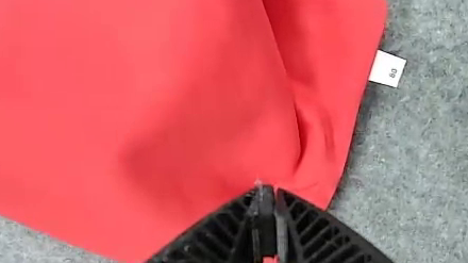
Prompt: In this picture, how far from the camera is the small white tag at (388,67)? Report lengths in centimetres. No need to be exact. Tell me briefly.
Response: Maybe 23cm.

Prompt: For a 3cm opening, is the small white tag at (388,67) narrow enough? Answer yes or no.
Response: Yes

